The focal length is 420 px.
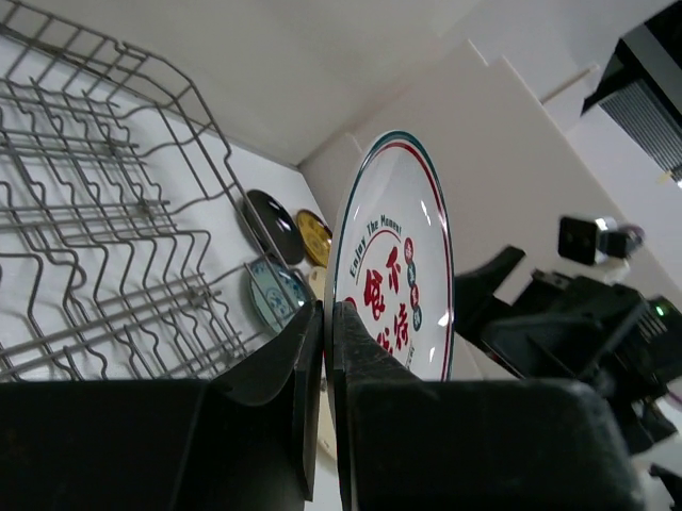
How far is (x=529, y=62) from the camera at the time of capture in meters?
1.161

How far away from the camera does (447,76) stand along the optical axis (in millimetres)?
905

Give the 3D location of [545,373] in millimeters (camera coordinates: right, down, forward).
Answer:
(140, 78, 288)

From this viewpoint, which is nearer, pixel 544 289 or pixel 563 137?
pixel 544 289

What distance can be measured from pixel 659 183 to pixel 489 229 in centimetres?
138.3

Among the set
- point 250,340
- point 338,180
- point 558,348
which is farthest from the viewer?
point 338,180

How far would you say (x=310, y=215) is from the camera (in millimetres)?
871

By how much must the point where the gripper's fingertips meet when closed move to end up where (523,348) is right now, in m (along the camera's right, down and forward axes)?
(0.128, 0.043, 0.133)

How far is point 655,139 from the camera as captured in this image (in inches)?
94.03

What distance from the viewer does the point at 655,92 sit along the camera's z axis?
2382 millimetres

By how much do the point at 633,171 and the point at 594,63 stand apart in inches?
24.28

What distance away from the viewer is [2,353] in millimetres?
291

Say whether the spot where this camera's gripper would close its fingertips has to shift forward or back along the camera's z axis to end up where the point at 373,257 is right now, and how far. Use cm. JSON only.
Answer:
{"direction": "forward", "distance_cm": 4.2}

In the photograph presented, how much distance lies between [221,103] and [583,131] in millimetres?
1759

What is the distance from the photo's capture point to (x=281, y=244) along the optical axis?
70.7cm

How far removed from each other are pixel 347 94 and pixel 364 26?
0.548ft

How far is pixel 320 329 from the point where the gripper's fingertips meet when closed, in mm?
26

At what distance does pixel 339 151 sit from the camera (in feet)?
3.308

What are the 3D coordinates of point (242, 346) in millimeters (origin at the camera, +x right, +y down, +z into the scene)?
(-122, 102, 501)

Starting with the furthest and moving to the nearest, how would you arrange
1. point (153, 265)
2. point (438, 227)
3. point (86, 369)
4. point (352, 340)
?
point (153, 265)
point (86, 369)
point (438, 227)
point (352, 340)

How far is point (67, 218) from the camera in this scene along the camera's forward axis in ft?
1.286

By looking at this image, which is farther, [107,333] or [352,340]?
[107,333]

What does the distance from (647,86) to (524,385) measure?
311.8 cm

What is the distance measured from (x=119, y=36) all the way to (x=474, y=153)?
2.186 ft

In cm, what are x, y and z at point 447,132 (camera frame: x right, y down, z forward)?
(22.4, -28.1, 90.3)

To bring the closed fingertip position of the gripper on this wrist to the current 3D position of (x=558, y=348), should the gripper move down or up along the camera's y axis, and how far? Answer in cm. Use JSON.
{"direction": "down", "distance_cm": 4.5}
